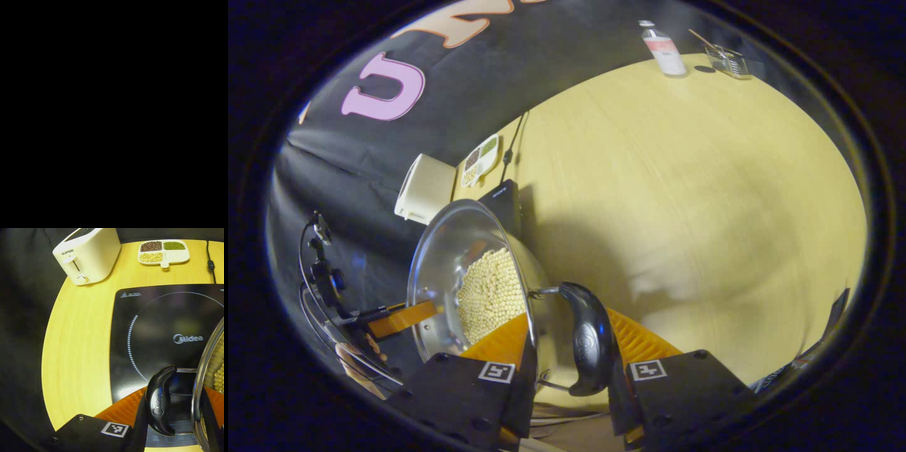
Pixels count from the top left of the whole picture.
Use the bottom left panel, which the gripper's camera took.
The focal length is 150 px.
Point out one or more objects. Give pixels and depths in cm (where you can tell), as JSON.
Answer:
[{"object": "toaster", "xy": [89, 251], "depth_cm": 25.6}, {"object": "divided dish", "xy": [163, 252], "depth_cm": 32.9}, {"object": "power cord", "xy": [210, 262]}, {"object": "cooktop", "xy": [158, 318], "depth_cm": 23.0}, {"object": "table", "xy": [82, 344], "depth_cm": 32.1}]

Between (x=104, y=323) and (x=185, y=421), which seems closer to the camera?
(x=185, y=421)

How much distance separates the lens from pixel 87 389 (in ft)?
0.931

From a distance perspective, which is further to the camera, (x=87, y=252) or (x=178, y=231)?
(x=178, y=231)

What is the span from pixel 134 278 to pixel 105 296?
0.092m

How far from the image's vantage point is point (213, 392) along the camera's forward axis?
0.098m

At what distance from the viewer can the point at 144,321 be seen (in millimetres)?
238

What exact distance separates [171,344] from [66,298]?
33.7 cm

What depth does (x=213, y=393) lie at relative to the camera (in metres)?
0.096

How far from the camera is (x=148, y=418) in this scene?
10.6 centimetres

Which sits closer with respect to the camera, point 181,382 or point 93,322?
point 181,382

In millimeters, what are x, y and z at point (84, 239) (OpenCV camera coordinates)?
(-91, -226, 230)

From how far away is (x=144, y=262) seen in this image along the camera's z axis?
337 mm

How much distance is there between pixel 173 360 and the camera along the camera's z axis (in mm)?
200

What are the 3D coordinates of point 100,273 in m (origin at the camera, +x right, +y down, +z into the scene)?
(-0.044, -0.185, 0.329)

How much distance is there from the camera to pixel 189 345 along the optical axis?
0.197 m

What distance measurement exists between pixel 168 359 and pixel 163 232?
45.7cm

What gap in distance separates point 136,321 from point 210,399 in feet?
0.608
